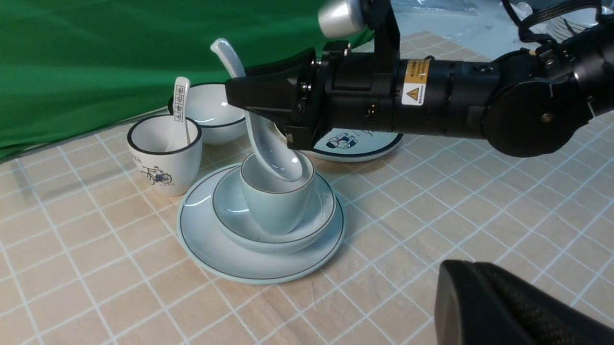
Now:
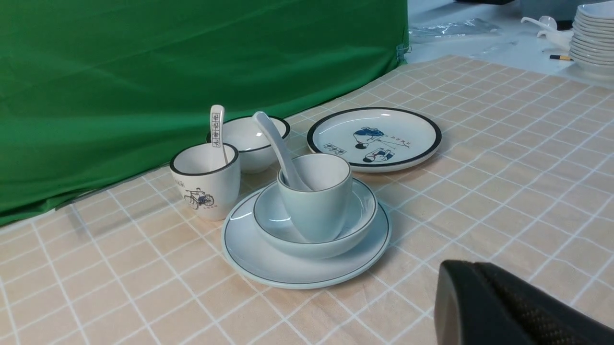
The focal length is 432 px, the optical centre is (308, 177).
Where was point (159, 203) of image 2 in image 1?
[113, 168]
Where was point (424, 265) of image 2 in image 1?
[371, 266]
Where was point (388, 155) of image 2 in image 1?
[352, 142]
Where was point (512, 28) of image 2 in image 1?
[489, 9]
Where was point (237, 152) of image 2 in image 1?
[200, 129]
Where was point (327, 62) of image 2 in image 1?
[302, 28]
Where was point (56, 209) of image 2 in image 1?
[1, 162]
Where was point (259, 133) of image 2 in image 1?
[224, 103]
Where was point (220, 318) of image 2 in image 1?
[170, 305]
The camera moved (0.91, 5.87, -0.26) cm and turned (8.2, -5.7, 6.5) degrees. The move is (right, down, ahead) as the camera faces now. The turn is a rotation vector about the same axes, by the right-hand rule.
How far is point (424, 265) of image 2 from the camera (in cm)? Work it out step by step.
Match in image 1: (371, 266)
Lens distortion: small
With the camera's turn undone = (371, 266) rotated by (-8.2, 5.7, -6.5) degrees = (433, 325)
Parallax in y = 325 - 265 = 60 px
Pixels from centre = 325 - 177 = 148 px
Depth = (focal length * move down - pixels from centre * move ahead) / parallax = (432 * 5.87 - 148 * (-0.26)) / 60 = (2535.84 - (-38.48)) / 60 = 2574.32 / 60 = 42.9 cm
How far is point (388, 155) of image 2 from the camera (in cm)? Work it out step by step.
Match in image 1: (352, 142)
Lens distortion: small
With the camera's turn undone = (352, 142) rotated by (-8.2, 5.7, -6.5) degrees = (395, 197)
Parallax in y = 197 - 155 = 42 px
Pixels from centre = 197 - 177 = 20 px
Depth = (focal length * move down - pixels from centre * move ahead) / parallax = (432 * 5.87 - 20 * (-0.26)) / 42 = (2535.84 - (-5.2)) / 42 = 2541.04 / 42 = 60.5 cm
